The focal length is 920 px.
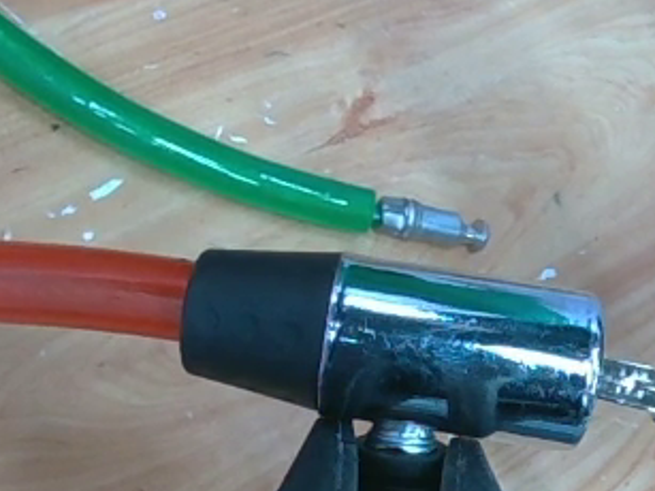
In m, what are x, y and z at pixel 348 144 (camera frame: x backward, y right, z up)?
(-0.262, 0.007, 0.028)

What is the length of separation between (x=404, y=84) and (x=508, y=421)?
0.166 meters

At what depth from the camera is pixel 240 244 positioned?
0.788ft

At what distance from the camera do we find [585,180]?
28.5 cm

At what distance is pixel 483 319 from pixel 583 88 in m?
0.192

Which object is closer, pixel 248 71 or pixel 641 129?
pixel 248 71

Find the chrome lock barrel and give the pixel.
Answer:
[457,342]

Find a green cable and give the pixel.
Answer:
[65,75]

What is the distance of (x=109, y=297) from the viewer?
138 millimetres

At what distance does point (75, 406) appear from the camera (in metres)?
0.212

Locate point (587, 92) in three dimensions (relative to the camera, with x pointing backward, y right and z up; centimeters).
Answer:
(-29.9, 8.5, 4.9)

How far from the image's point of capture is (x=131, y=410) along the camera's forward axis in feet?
0.707

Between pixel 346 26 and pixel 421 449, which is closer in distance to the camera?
pixel 421 449

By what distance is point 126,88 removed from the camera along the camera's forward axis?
9.71 inches

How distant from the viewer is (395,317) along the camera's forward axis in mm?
127

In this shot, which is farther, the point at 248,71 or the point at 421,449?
the point at 248,71

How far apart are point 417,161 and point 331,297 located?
144 millimetres

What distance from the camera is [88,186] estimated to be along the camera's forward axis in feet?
0.766
